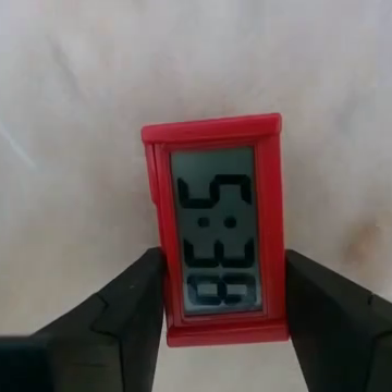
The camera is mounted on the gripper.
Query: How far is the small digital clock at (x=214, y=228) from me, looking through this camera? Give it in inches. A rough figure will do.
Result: Estimated at 4 in.
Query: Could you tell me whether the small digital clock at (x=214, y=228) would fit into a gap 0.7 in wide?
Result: No
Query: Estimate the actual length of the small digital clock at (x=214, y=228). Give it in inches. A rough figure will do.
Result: About 2 in, I think.
